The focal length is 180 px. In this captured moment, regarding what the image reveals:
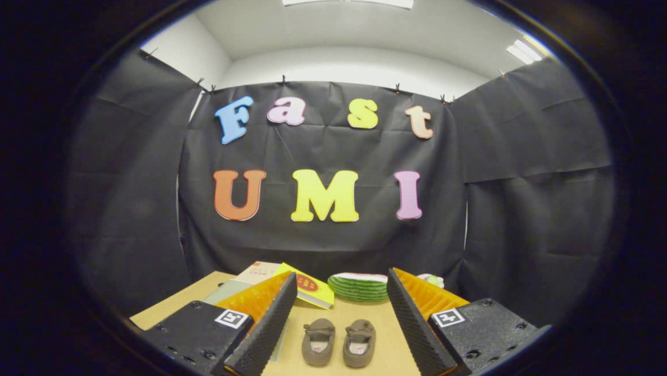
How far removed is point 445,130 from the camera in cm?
101.1

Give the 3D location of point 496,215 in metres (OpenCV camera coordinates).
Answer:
(0.887, 0.159, 0.691)

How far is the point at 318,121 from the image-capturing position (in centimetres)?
103.0

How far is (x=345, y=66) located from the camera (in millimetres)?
1135

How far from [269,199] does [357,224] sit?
49.8 centimetres

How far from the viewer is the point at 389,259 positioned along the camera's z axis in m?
0.927

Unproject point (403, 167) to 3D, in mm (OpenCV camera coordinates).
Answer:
(400, -137, 996)

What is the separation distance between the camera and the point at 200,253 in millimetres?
872

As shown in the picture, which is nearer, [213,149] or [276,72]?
[213,149]

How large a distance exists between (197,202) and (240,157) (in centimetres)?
42.6

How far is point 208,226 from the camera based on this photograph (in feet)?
2.960

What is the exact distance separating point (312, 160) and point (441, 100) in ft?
3.599

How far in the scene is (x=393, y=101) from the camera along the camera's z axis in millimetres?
1071

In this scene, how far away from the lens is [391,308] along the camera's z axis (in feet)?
1.869

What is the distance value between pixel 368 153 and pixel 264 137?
2.011 ft

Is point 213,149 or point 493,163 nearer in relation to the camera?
point 493,163

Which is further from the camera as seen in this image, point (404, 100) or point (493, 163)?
point (404, 100)

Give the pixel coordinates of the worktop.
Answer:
(381, 355)
